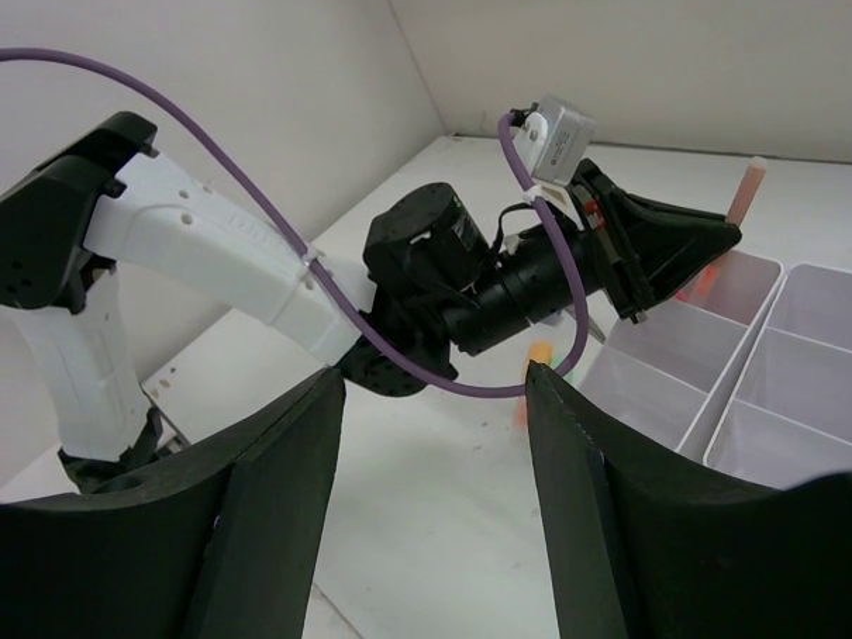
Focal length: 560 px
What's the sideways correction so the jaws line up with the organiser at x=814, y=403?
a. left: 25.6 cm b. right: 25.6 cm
b.
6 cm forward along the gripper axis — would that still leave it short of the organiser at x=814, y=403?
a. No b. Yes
b.
